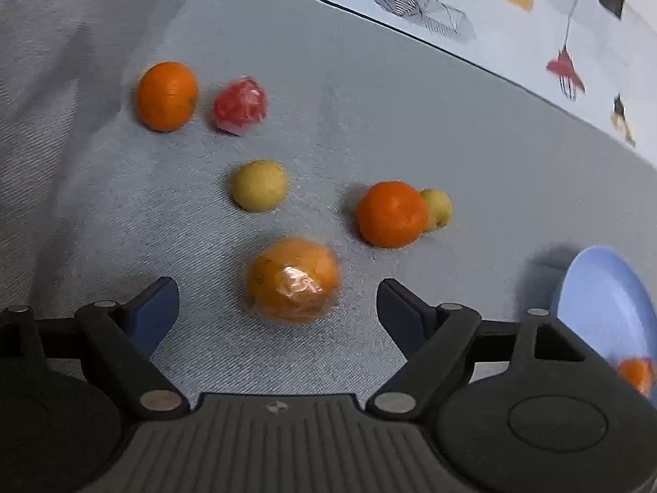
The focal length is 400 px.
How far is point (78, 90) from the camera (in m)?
0.152
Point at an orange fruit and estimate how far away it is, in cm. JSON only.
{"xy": [168, 90], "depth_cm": 19.6}
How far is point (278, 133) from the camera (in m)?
0.237
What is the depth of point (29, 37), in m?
0.100
